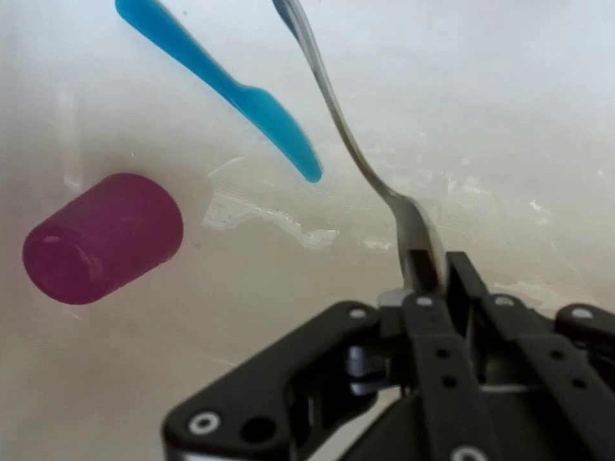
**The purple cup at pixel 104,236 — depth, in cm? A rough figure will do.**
Around 31 centimetres

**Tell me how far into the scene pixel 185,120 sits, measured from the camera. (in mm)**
Around 341 millimetres

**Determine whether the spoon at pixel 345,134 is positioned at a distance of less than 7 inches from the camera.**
No

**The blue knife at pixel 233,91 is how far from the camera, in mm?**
Around 326 millimetres

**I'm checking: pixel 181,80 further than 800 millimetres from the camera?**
No

